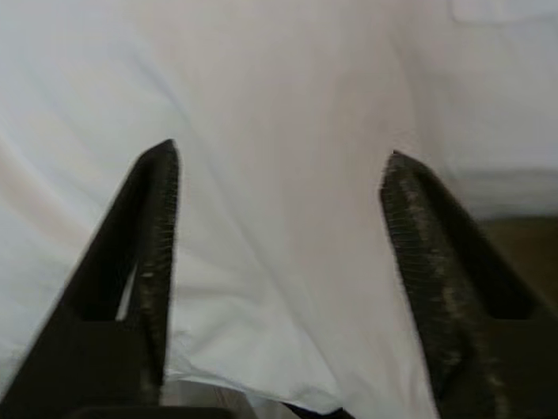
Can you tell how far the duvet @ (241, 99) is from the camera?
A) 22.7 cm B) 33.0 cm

A) 22.7 cm

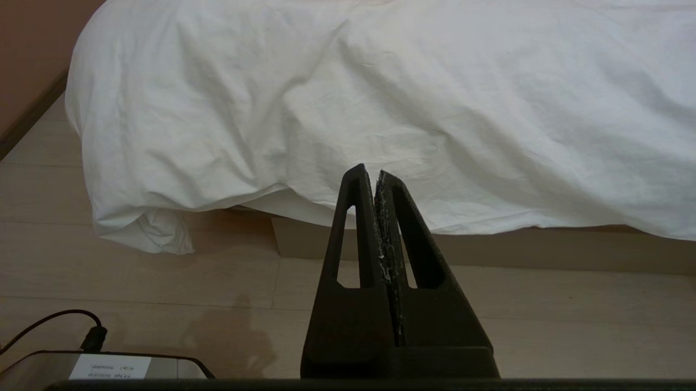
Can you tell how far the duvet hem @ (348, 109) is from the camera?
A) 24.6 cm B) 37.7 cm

B) 37.7 cm

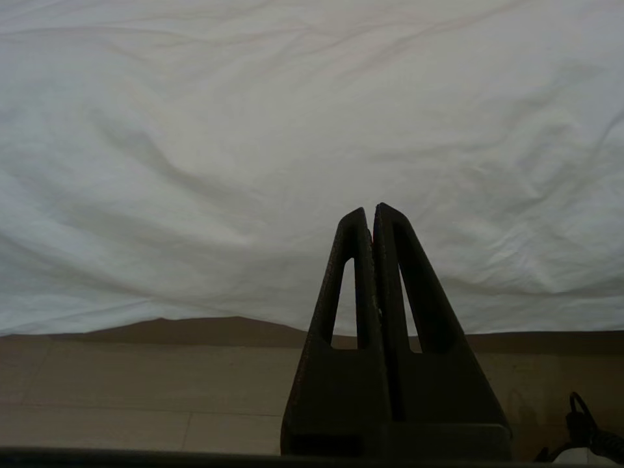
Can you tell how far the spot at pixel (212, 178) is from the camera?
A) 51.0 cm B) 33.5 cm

B) 33.5 cm

